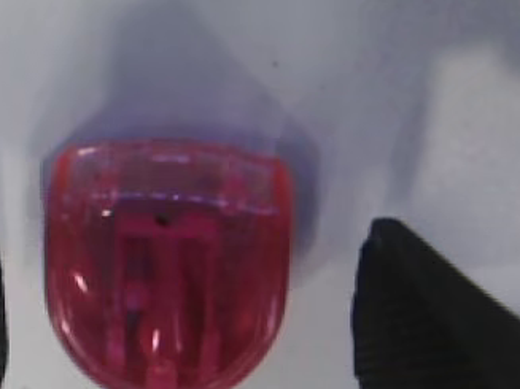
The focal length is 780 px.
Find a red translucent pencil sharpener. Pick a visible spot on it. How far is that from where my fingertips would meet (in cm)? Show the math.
Where the fingertips would meet: at (173, 243), depth ≈ 12.1 cm
Red translucent pencil sharpener: at (169, 237), depth ≈ 11.5 cm
Ahead = object depth - fingertip depth = 11.5 - 12.1 = -0.6 cm
Right of the fingertips ≈ -0.1 cm
Down from the fingertips ≈ -0.2 cm
Distance = √(ahead² + right² + down²) = √((-0.6)² + (-0.1)² + (-0.2)²) = 0.6 cm
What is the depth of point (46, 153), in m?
0.128
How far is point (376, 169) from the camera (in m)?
0.126
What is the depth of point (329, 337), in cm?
13.8
